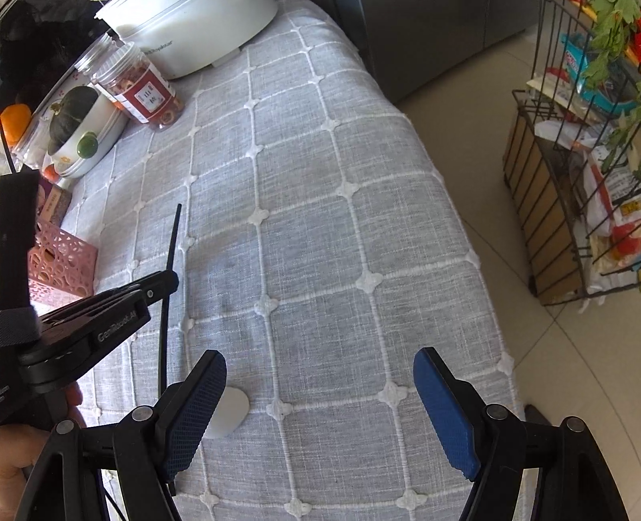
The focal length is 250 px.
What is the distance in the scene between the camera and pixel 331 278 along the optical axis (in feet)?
0.631

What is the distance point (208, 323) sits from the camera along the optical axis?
20.8 centimetres

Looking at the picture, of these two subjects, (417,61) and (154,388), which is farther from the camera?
(417,61)

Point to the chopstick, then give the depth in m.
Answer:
[172,240], 0.239 m

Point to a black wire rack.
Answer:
(568,200)

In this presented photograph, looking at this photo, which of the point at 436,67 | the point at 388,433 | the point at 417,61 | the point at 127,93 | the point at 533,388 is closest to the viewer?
the point at 388,433

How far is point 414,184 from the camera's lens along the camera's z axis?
19.6cm

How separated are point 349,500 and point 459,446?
0.400 ft

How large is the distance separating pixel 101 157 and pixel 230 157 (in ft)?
0.838

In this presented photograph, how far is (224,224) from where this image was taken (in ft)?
0.759

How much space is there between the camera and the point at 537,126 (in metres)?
0.278

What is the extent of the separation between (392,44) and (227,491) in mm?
653

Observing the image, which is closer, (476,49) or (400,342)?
(400,342)

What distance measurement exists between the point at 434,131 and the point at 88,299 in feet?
2.098

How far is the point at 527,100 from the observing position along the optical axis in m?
0.299

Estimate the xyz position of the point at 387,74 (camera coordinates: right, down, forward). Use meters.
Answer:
(0.128, -0.375, 0.466)

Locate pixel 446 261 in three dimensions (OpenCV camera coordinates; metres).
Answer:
(0.079, -0.005, 0.174)

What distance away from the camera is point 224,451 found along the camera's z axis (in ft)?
0.567

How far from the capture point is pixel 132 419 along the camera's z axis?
0.207 feet
